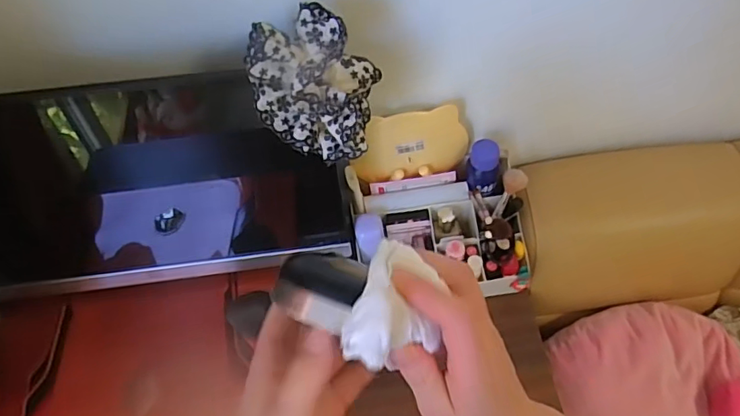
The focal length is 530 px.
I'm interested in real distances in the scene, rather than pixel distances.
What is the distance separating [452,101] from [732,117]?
465 millimetres

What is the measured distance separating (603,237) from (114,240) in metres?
0.802

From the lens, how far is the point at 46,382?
682 millimetres

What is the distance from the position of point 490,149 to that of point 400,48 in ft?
0.592

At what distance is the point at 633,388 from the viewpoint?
69.5 centimetres

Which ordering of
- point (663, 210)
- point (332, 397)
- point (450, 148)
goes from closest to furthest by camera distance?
point (332, 397) → point (450, 148) → point (663, 210)

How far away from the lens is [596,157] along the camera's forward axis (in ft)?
2.967

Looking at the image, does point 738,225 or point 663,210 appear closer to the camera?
point 738,225

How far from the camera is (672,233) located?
816 mm

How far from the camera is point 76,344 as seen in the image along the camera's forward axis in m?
0.698

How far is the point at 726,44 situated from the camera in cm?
73.3

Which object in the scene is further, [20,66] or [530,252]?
[530,252]

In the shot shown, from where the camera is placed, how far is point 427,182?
28.21 inches

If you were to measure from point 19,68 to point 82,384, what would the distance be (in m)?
0.386

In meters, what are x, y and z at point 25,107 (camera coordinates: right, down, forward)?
(-0.470, -0.139, 0.740)

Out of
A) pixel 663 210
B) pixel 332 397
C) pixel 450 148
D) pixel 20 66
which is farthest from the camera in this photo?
pixel 663 210

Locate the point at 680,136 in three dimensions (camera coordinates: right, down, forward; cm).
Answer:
(50.0, -11.5, 83.2)

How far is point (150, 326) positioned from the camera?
2.298 ft

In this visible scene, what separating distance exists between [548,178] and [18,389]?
873 millimetres

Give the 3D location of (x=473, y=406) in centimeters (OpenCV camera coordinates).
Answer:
(5.7, 10.9, 29.5)

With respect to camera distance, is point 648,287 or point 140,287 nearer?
point 140,287

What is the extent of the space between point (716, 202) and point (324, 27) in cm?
63.6

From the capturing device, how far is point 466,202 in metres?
0.734
